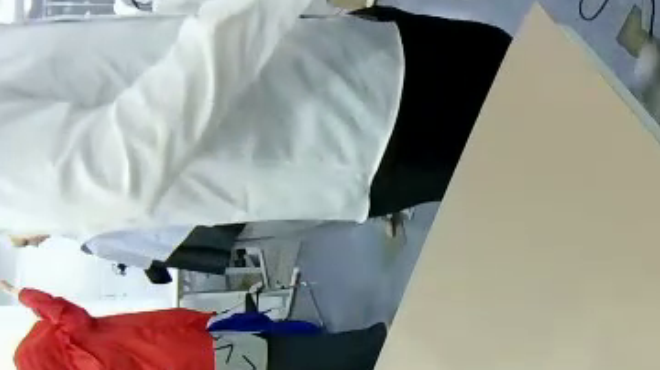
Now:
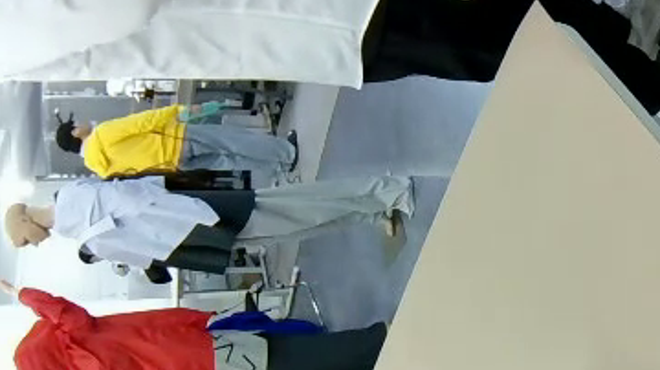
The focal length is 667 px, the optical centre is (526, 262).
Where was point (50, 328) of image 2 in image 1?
[50, 329]
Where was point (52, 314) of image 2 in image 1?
[52, 314]
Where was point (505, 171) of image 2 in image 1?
[505, 172]
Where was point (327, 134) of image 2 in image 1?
hidden
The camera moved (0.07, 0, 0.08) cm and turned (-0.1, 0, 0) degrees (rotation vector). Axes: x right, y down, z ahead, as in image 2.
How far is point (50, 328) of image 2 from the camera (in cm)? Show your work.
Same point in image 1: (50, 329)
Lens distortion: too large to triangulate
Depth ≈ 220.1 cm
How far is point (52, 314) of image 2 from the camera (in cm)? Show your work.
Same point in image 1: (52, 314)
Lens distortion: too large to triangulate
Depth ≈ 221.6 cm
